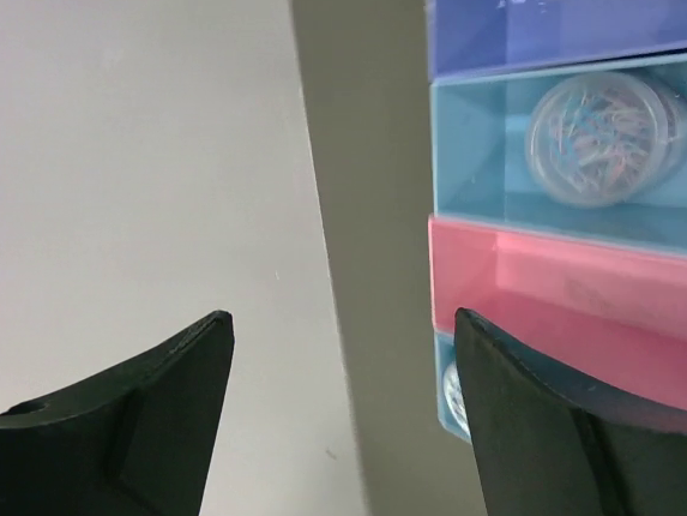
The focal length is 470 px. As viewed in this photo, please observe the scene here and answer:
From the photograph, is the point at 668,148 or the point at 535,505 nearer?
the point at 535,505

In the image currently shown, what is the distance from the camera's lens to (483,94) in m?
0.273

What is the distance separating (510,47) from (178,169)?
10.40 inches

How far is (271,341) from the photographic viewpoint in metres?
0.465

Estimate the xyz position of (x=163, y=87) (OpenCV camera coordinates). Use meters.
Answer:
(-0.143, -0.136, 0.370)

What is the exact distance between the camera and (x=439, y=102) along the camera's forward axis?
250mm

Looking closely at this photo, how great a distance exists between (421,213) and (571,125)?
0.155 metres

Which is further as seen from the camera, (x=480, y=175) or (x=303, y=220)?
(x=303, y=220)

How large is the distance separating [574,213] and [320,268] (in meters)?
0.286

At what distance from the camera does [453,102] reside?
258 millimetres

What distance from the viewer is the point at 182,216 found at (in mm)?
393

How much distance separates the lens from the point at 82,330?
0.353 meters

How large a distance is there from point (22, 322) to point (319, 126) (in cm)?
28.8

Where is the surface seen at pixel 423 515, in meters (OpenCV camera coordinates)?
(0.084, 0.270, 0.487)

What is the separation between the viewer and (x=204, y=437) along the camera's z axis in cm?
12.1

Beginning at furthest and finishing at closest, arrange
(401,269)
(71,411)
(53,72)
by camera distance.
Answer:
(401,269)
(53,72)
(71,411)

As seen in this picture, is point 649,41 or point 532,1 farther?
point 532,1

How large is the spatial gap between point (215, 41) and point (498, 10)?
23.7cm

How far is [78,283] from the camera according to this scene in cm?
34.8

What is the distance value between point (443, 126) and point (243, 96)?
22.5 centimetres

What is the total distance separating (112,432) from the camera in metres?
0.074

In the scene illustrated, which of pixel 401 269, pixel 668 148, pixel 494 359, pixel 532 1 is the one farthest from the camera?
pixel 401 269

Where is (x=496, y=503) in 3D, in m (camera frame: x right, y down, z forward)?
(0.035, 0.057, 0.107)
